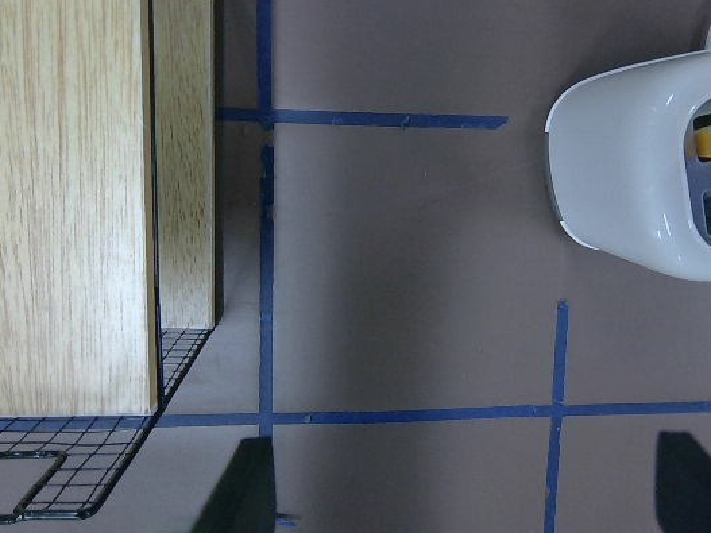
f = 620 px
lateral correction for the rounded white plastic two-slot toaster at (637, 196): right
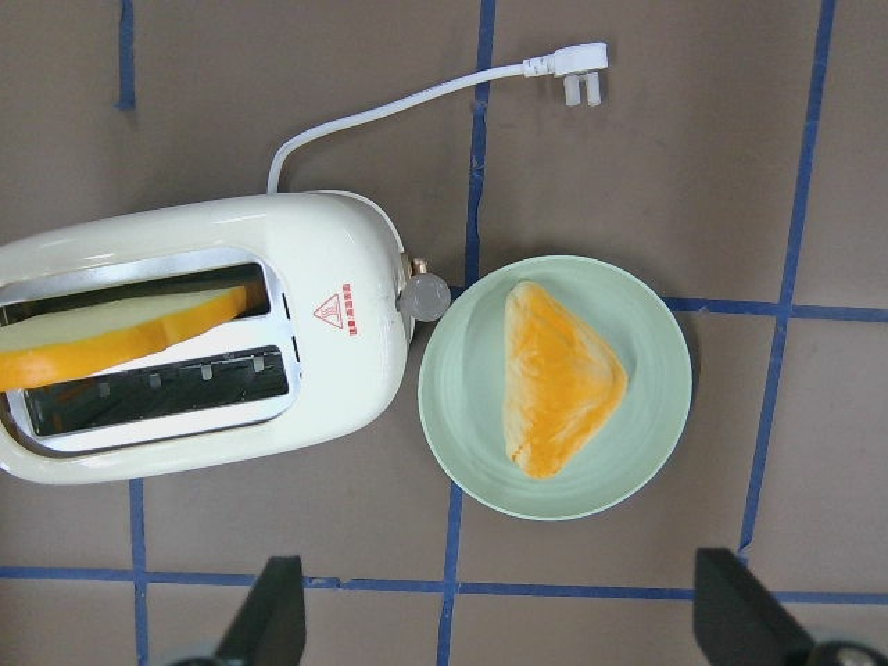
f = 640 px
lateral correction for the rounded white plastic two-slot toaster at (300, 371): left
